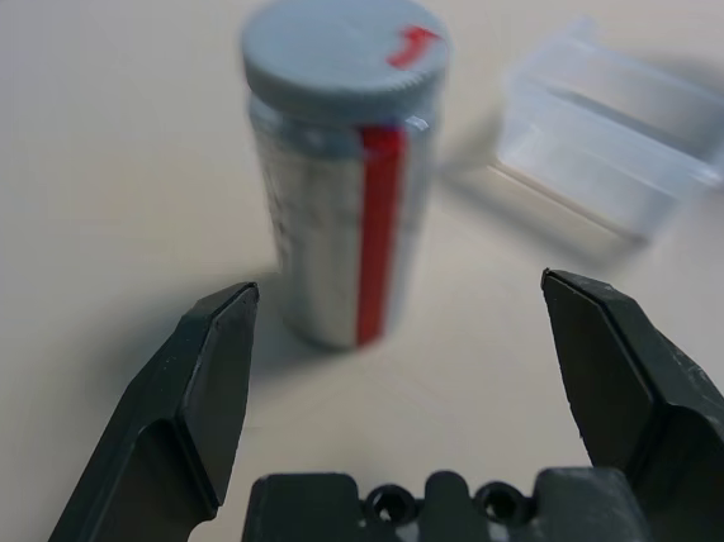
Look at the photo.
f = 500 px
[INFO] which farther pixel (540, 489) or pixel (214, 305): pixel (214, 305)
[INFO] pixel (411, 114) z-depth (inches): 4.3
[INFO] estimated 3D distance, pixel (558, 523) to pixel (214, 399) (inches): 2.4
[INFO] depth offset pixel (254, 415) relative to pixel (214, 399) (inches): 3.4
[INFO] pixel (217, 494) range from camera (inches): 3.5
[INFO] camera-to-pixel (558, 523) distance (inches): 2.3
